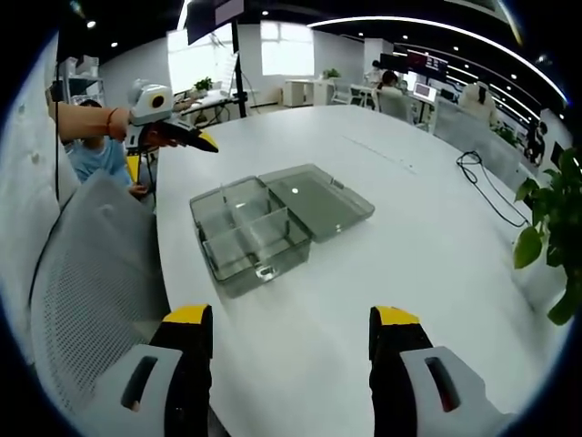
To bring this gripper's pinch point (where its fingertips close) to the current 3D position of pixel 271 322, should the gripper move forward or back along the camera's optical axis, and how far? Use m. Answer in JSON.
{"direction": "forward", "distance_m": 0.058}

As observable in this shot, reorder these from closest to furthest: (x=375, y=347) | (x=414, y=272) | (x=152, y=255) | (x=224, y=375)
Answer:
(x=375, y=347) < (x=224, y=375) < (x=414, y=272) < (x=152, y=255)

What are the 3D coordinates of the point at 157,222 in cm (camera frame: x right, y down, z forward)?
(-25.0, 0.0, 29.7)

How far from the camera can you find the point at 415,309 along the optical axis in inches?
7.08

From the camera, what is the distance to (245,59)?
3.338 metres

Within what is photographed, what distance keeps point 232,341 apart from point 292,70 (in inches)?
222.17

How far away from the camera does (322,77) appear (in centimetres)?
327.6

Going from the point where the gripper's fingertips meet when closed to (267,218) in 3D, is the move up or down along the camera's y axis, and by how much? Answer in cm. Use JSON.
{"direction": "up", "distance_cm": 6.6}

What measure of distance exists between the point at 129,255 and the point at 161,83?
478.8cm

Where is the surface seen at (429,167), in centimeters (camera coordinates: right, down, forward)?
(40.9, -16.5, 44.7)

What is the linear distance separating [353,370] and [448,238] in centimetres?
27.1

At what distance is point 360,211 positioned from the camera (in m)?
0.273

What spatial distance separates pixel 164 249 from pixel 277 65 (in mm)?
5394

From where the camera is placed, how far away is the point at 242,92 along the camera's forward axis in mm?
847

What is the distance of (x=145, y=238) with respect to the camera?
26.2 cm

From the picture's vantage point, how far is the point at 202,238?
21.6 centimetres

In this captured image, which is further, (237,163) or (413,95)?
(413,95)

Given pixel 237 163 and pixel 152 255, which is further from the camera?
pixel 237 163

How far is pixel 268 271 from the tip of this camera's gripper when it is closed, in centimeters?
8.2

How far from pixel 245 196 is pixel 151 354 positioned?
273 millimetres

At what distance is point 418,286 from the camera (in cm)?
20.2

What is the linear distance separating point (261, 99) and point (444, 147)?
4818mm

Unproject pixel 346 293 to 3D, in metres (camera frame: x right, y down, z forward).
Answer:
(0.063, 0.082, 0.206)

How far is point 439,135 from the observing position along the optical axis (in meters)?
1.192

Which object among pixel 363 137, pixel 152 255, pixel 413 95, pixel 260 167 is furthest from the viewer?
pixel 413 95

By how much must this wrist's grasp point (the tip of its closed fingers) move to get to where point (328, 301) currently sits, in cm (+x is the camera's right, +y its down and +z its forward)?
(3.7, 2.7, 7.5)

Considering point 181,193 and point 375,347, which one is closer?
point 375,347
